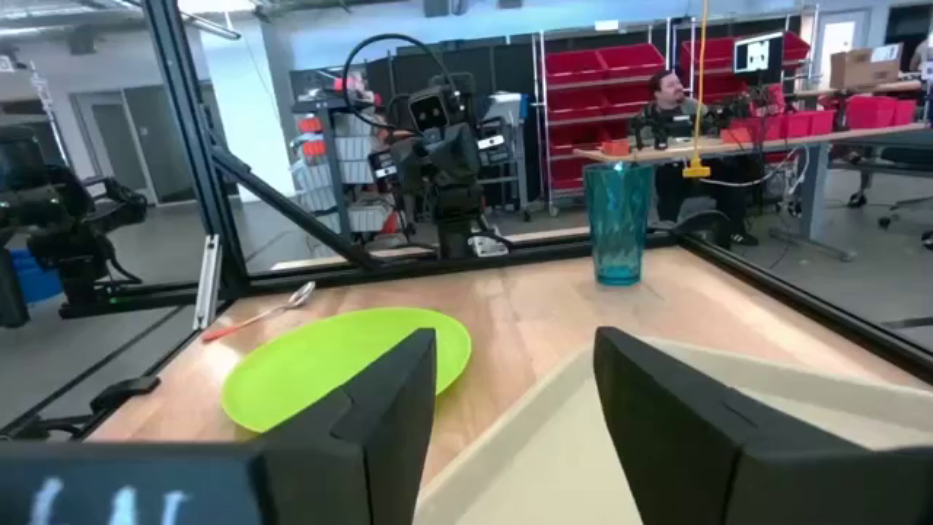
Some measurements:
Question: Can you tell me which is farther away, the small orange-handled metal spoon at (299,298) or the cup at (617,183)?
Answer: The small orange-handled metal spoon.

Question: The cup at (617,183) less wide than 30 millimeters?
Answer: Nope.

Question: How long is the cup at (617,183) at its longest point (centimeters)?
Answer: About 15.9 centimeters.

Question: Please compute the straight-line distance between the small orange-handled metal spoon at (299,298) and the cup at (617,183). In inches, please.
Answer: About 18.9 inches.

